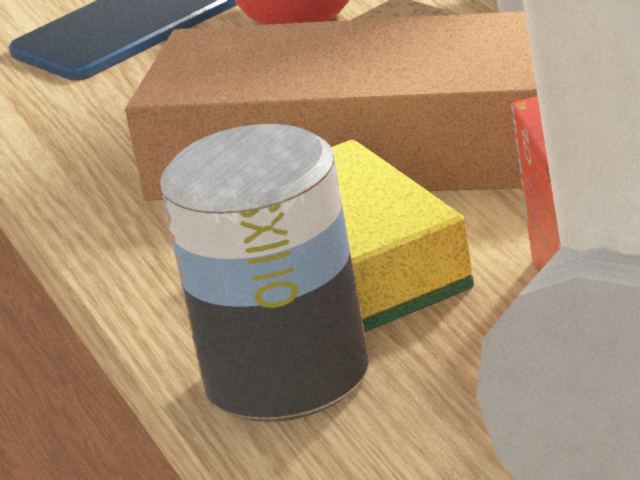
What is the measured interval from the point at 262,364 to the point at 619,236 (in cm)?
31.1

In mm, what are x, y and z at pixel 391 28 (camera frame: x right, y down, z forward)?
(37, -108, 1301)

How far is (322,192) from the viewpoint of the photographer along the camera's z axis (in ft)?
3.46

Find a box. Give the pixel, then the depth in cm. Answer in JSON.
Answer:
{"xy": [348, 92], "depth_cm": 124.3}

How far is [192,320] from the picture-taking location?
3.567 feet

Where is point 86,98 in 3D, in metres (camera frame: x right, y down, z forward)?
(-0.130, -0.079, 1.415)

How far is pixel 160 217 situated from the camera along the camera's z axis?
127.5cm

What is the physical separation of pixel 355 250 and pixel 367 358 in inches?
2.08

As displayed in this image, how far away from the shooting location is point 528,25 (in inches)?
31.04

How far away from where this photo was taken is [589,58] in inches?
30.08

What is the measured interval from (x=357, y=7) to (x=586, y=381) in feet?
2.26

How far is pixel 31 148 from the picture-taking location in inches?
53.90

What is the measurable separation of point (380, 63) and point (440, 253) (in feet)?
0.50

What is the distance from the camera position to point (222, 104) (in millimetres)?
1255

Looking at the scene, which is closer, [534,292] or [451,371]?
[534,292]

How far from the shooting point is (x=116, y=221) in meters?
1.28

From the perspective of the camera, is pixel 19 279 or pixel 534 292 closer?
pixel 534 292

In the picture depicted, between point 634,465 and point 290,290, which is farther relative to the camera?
point 290,290
